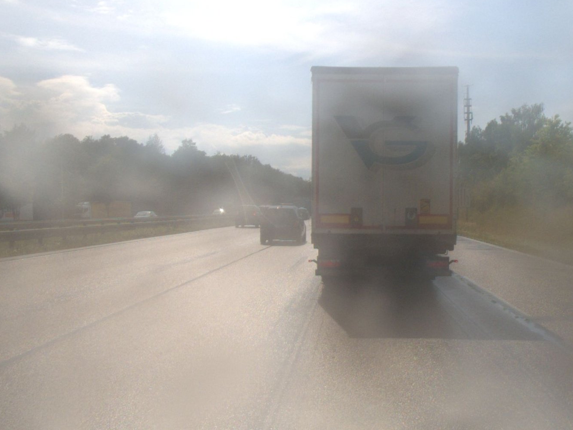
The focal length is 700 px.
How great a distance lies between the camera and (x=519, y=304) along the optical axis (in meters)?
10.9

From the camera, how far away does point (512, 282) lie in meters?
13.9

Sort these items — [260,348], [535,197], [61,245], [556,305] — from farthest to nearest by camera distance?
[535,197]
[61,245]
[556,305]
[260,348]

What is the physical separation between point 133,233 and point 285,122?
21.8m

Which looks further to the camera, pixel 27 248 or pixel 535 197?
pixel 535 197

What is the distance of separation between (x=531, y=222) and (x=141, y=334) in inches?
1805

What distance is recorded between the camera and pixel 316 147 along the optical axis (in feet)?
39.9

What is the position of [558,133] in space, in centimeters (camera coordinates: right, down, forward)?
(2335, -667, 5831)

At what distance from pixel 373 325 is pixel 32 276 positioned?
9.35 metres

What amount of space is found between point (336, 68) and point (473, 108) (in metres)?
2.45

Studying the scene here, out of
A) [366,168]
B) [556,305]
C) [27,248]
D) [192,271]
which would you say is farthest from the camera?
[27,248]

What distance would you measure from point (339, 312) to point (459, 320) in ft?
5.72

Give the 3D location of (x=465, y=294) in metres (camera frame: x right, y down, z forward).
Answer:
(3.05, 1.29, 11.71)

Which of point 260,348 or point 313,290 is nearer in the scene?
point 260,348

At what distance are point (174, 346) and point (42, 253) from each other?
53.4ft

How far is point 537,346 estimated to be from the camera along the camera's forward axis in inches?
302

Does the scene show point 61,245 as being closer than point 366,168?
No

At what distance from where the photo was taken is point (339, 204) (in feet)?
39.7

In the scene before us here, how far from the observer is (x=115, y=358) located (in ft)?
23.9

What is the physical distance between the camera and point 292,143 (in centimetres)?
1185

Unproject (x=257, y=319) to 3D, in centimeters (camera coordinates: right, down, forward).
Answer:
(-39, 136, 963)

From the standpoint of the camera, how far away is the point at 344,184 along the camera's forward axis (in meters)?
12.1

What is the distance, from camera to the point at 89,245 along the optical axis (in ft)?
88.5
